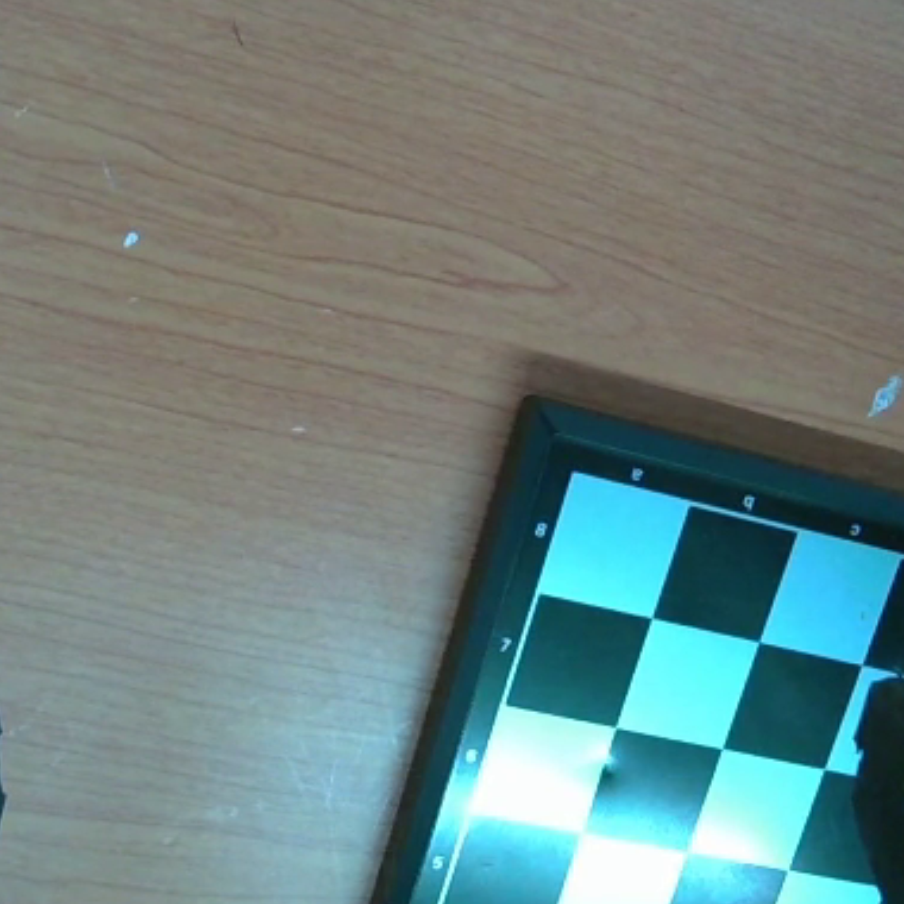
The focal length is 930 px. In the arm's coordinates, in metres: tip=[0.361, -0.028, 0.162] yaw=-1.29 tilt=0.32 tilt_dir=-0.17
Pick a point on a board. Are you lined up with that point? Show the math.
Board: pixel (629, 795)
Where the gripper would land: (347, 452)
Offset right in the picture: about 0.074 m
Offset up in the picture: about -0.094 m
Picture right, in the arm's axes = (cos(yaw), sin(yaw)) = (cos(-1.29), sin(-1.29)) = (0.277, -0.961)
Picture up, in the arm's axes = (-sin(yaw), cos(yaw)) = (0.961, 0.277)
Move = offset right * picture right + offset up * picture up = 0.074 * (0.277, -0.961) + (-0.094) * (0.961, 0.277) = (-0.070, -0.097) m
Target = tip + move = (0.361, -0.028) + (-0.070, -0.097) = (0.291, -0.125) m
Distance to move = sqrt((-0.070)^2 + (-0.097)^2) = 0.120 m
Lined up (within 0.02 m)? 0.120 >= 0.02, so no
